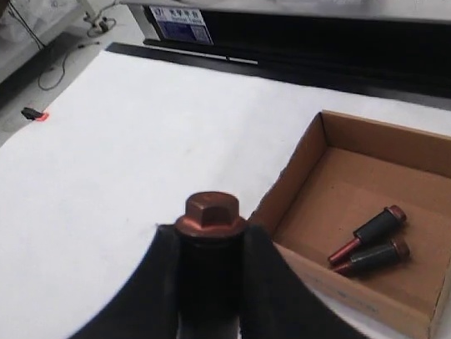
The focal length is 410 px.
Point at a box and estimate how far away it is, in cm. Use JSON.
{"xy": [297, 206], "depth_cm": 40.0}
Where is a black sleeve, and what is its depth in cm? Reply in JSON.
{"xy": [208, 285], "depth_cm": 10.3}
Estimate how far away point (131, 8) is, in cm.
74.3
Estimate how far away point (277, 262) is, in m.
0.094
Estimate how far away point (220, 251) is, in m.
0.102
